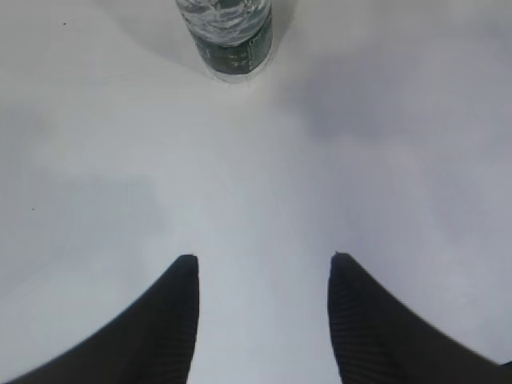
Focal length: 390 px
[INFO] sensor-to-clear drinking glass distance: 25 cm
